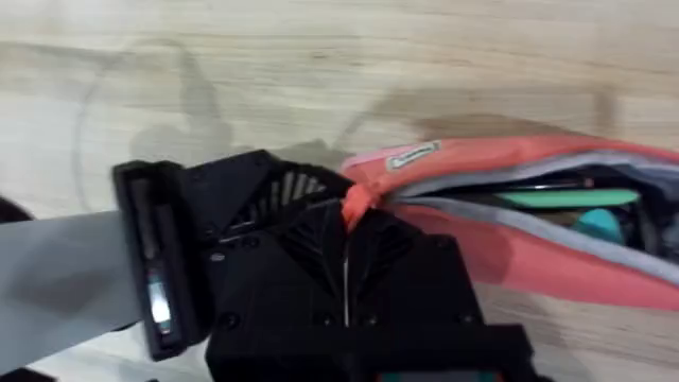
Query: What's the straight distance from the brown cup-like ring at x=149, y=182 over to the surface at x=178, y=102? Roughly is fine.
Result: Can't see any brown cup-like ring
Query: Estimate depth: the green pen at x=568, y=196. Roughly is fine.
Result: 9 inches
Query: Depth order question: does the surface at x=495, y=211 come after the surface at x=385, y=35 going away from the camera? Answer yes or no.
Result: No
